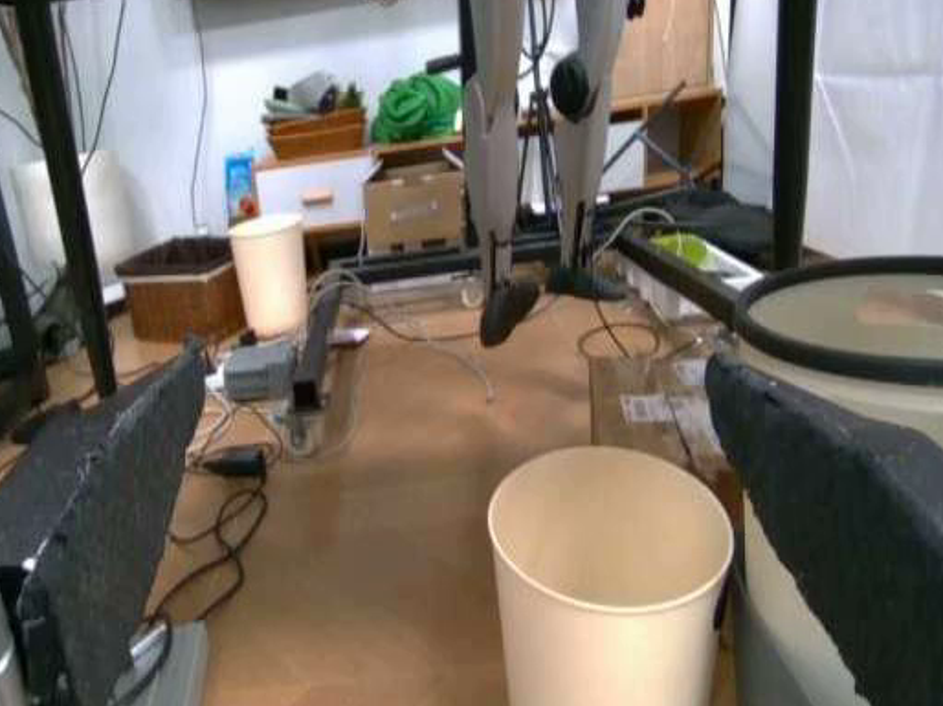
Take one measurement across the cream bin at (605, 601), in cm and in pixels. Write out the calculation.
Physical span ≈ 19.6 cm
Endpoints: (498, 601), (718, 601)
Span in the image = 718 - 498 = 220 px
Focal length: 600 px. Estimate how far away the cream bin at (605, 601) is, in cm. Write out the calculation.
Depth = focal length * physical span / span in the image = 600 * 19.6 / 220 = 53.5 cm
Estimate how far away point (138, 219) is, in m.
2.685
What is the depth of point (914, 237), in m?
1.433
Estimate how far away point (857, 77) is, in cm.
156.9
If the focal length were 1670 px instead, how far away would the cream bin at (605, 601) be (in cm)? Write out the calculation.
Depth = focal length * physical span / span in the image = 1670 * 19.6 / 220 = 148.8 cm
